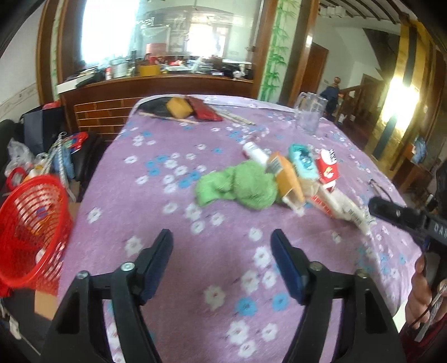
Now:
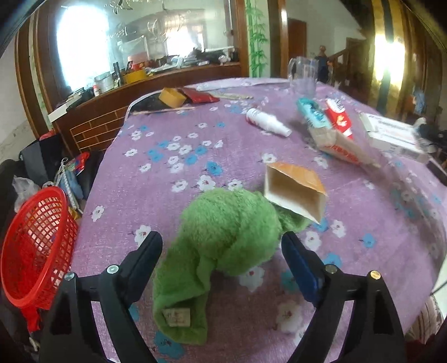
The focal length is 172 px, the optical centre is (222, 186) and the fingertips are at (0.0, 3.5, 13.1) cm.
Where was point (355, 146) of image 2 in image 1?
[333, 200]
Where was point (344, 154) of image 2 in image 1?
[321, 206]
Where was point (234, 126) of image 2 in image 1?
[230, 155]
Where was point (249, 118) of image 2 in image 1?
[245, 151]
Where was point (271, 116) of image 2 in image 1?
[265, 153]
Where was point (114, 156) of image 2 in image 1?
[115, 159]
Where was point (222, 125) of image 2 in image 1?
[219, 151]
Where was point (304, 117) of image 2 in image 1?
[292, 162]
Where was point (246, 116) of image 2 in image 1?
[243, 148]
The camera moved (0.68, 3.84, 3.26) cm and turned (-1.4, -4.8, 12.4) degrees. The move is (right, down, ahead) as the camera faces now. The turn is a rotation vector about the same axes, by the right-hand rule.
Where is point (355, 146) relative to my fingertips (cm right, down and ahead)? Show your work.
In image 1: (333, 200)
Lens distortion: too large to triangulate
Depth by eye ≈ 19.7 cm
Right of the camera ≈ 20.3 cm
Down from the camera ≈ -6.1 cm
From the fingertips = (right, down, depth) - fingertips = (20.3, -6.1, 19.7) - (0.0, 3.5, 13.1) = (20.3, -9.6, 6.6) cm
Would closing now pinch that exact spot? no
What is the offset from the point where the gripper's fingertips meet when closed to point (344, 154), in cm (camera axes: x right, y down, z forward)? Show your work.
In image 1: (321, 206)
Lens distortion: too large to triangulate
Depth by eye ≈ 22.1 cm
Right of the camera ≈ 19.6 cm
Down from the camera ≈ -5.1 cm
From the fingertips = (right, down, depth) - fingertips = (19.6, -5.1, 22.1) - (0.0, 3.5, 13.1) = (19.6, -8.6, 9.0) cm
Would closing now pinch that exact spot? no
